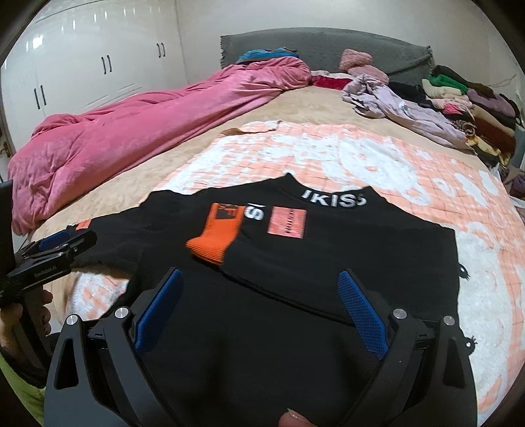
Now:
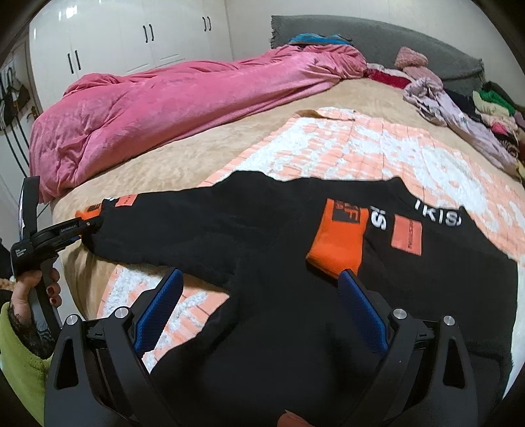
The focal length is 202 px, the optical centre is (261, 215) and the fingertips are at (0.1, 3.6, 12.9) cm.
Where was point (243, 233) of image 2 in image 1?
[150, 236]
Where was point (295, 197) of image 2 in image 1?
[193, 205]
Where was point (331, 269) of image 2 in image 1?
[207, 256]
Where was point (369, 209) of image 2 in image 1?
[246, 205]
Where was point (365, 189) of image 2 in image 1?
[251, 189]
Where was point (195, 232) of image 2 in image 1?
[123, 240]
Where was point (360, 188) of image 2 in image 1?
[246, 190]
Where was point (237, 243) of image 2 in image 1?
[144, 242]
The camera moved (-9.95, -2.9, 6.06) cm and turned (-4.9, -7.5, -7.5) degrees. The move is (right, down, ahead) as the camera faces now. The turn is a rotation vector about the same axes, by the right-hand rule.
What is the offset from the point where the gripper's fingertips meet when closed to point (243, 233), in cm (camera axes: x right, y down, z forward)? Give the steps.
Same point in image 1: (150, 236)
Lens distortion: too large to triangulate
Depth: about 20.0 cm
Right of the camera = (x - centre x) * depth / focal length = (243 - 261) * 20.0 / 202 = -1.8 cm
Down from the camera = (y - centre y) * depth / focal length = (233 - 215) * 20.0 / 202 = 1.8 cm
From the fingertips = (right, down, depth) - fingertips = (-1.8, 1.8, 20.0) - (0.1, 3.6, 12.9) = (-1.9, -1.8, 7.1) cm
Would closing now pinch that exact spot? no
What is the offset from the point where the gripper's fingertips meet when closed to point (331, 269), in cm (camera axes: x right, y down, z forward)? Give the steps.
Same point in image 1: (207, 256)
Lens distortion: too large to triangulate
Depth: about 16.2 cm
Right of the camera: about 6.0 cm
Down from the camera: about 4.6 cm
From the fingertips = (right, down, depth) - fingertips = (6.0, 4.6, 16.2) - (0.1, 3.6, 12.9) = (5.9, 1.0, 3.3) cm
Would closing now pinch that exact spot? no
